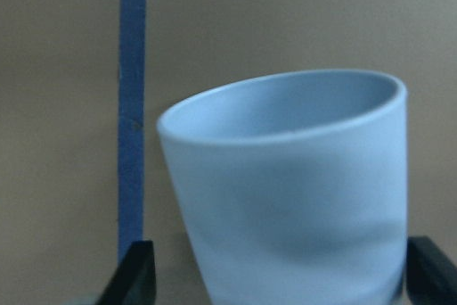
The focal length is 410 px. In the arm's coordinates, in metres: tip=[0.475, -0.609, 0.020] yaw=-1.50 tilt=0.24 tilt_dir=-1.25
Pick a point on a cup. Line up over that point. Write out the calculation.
Cup: pixel (287, 162)
Going straight down, the gripper lands at: (277, 248)
Offset right in the image ~ -0.002 m
Offset up in the image ~ 0.038 m
Image right, in the arm's axes = (cos(yaw), sin(yaw)) = (cos(-1.50), sin(-1.50)) = (0.071, -0.997)
Image up, in the arm's axes = (-sin(yaw), cos(yaw)) = (0.997, 0.071)
Move = offset right * image right + offset up * image up = -0.002 * (0.071, -0.997) + 0.038 * (0.997, 0.071) = (0.038, 0.005) m
Goal = tip + move = (0.475, -0.609) + (0.038, 0.005) = (0.513, -0.604) m
Distance to move = sqrt(0.038**2 + 0.005**2) = 0.038 m
Lined up before the move (within 0.02 m)? 0.038 >= 0.02, so no
